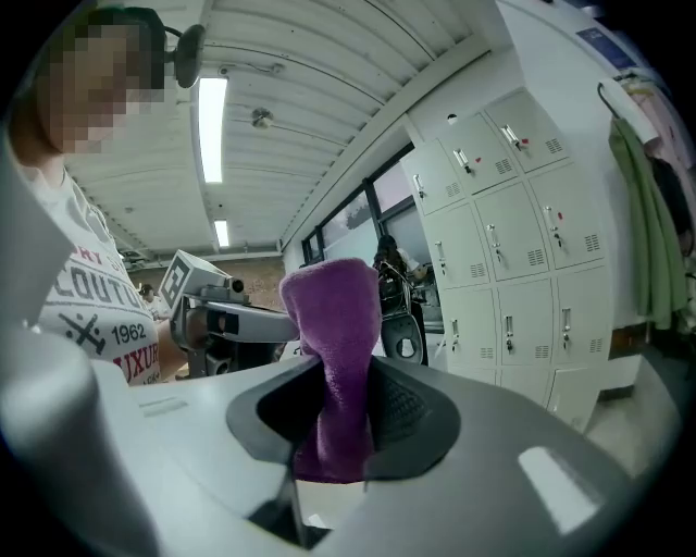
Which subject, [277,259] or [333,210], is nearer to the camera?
[333,210]

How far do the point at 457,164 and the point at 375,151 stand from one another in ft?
4.562

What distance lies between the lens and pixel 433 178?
826 millimetres

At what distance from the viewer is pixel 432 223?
887mm

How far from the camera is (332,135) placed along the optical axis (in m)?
1.660

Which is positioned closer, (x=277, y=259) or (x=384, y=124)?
(x=384, y=124)

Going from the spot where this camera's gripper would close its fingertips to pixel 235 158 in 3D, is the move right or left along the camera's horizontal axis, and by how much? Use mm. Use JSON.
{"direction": "left", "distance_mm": 1363}

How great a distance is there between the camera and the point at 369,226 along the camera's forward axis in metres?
2.427

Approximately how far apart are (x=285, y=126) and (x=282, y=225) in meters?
2.554

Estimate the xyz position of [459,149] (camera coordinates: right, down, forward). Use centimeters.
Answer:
(62.0, -69.3, 66.4)

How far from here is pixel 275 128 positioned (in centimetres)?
135.3

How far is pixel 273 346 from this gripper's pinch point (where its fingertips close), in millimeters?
71

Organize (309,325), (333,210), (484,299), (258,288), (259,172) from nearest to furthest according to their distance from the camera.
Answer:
(309,325)
(484,299)
(259,172)
(333,210)
(258,288)

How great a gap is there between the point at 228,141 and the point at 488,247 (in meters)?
2.502

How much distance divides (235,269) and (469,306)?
194.79 inches

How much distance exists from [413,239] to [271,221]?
9.891ft

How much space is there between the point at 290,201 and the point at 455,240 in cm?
292.1

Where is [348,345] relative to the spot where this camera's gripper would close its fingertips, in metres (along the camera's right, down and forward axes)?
(0.008, -0.017, -0.026)

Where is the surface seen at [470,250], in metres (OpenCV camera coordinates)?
(0.650, -0.130, 0.740)

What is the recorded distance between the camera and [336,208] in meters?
2.987

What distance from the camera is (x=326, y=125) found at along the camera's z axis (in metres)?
1.501

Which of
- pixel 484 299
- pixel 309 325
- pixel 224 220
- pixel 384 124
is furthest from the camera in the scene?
pixel 224 220

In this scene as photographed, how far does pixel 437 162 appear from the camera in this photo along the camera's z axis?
0.782 metres

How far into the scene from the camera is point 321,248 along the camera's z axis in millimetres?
3588

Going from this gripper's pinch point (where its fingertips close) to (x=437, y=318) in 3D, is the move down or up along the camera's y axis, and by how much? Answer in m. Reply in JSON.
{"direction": "down", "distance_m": 0.459}

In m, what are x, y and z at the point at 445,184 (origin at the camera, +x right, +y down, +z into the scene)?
(0.559, -0.517, 0.780)

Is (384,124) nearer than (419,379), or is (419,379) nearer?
(419,379)
